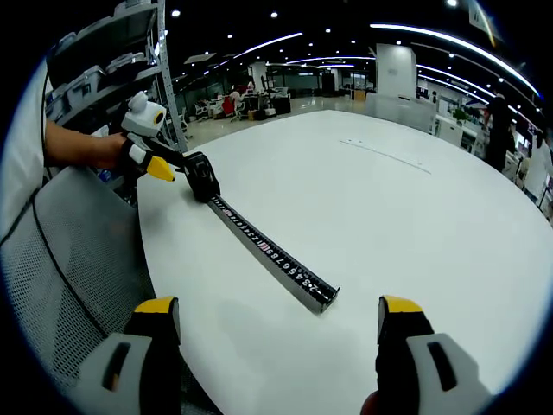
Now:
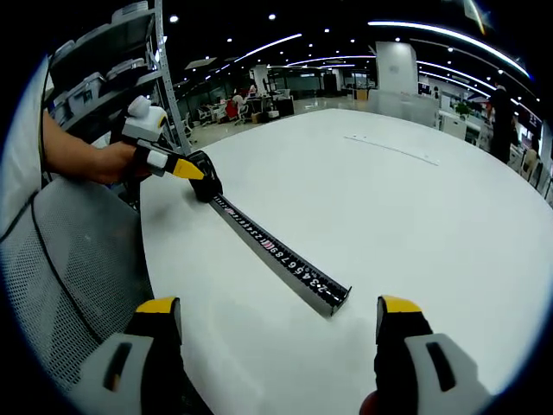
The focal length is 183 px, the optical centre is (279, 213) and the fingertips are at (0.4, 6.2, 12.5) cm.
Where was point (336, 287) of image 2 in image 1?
[326, 287]
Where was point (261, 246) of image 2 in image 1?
[257, 248]
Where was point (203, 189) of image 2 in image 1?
[201, 190]
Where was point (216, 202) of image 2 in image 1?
[214, 203]
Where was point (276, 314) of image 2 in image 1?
[271, 311]
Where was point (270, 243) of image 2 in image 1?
[265, 245]
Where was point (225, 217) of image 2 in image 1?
[222, 218]
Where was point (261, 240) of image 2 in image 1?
[257, 242]
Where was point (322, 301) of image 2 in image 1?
[313, 299]
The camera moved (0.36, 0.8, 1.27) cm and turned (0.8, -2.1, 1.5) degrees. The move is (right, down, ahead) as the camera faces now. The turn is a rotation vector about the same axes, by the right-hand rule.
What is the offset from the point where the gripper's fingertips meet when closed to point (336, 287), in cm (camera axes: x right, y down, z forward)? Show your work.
In image 1: (326, 287)
Lens distortion: small
Without the rotation = (326, 287) rotated by (-0.8, 2.1, -1.5) degrees = (336, 289)
Shift in y = 289 - 287 = 2 px, too small to triangulate
Depth by eye: about 14.3 cm
Right of the camera: about 4.9 cm
Down from the camera: about 6.3 cm
Offset = (right, down, depth) - fingertips = (4.9, 6.3, 14.3) - (0.4, 6.2, 12.5) = (4.5, 0.1, 1.8) cm
Would the fingertips close on that exact spot? no
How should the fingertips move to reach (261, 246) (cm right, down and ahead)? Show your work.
In image 1: (257, 248)
Lens distortion: small
Without the rotation = (257, 248) rotated by (-0.8, 2.1, -1.5) degrees = (265, 251)
Shift in y = 251 - 246 = 5 px, too small to triangulate
Depth by eye: about 19.9 cm
Right of the camera = (x - centre x) * depth / focal length = (261 - 279) * 19.9 / 183 = -2.0 cm
Down from the camera = (y - centre y) * depth / focal length = (246 - 213) * 19.9 / 183 = 3.6 cm
Offset = (right, down, depth) - fingertips = (-2.0, 3.6, 19.9) - (0.4, 6.2, 12.5) = (-2.4, -2.6, 7.4) cm
Would the fingertips close on that exact spot? no
